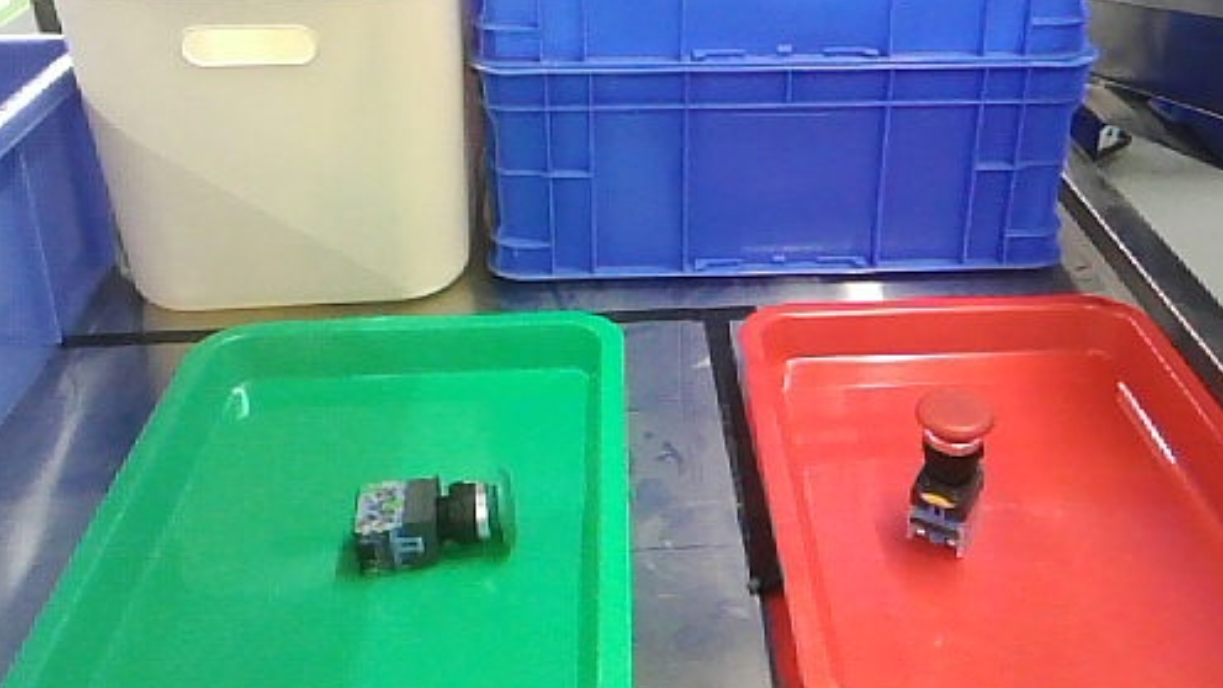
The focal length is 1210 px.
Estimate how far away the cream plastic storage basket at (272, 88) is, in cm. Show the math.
Physical span ≈ 24.1 cm
Endpoints: (79, 92), (466, 85)
Span in the image = √((466 - 79)² + (92 - 85)²) = 387 px
Distance = focal length · physical span / span in the image = 1210 · 24.1 / 387 = 75.4 cm
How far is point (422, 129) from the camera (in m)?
0.782
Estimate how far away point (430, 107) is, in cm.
77.9
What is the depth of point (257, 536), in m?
0.633
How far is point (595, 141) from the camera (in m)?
0.830
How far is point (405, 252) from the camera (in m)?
0.817
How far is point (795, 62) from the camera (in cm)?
80.6
